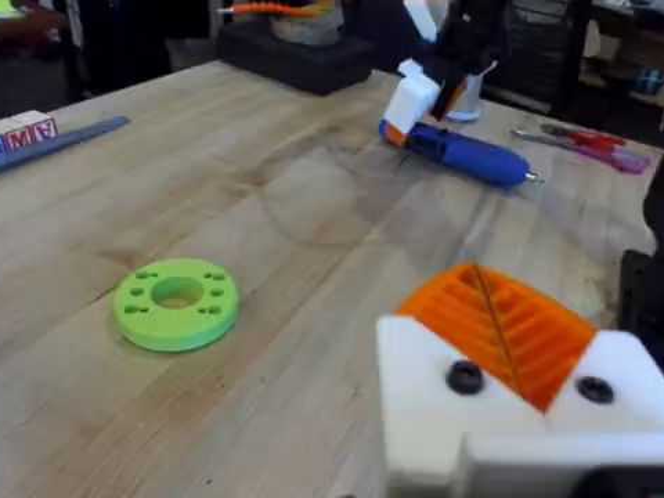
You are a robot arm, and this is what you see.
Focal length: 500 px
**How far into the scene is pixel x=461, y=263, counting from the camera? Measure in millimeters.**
491 millimeters from the camera.

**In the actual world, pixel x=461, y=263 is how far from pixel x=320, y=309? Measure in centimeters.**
Approximately 16.0 centimeters.

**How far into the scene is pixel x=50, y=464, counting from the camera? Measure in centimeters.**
29.0 centimeters.

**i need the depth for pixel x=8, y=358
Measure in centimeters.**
The depth is 34.6 centimeters.

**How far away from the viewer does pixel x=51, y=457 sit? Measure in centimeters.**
Its depth is about 29.3 centimeters.

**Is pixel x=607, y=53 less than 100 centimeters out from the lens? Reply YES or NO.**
NO

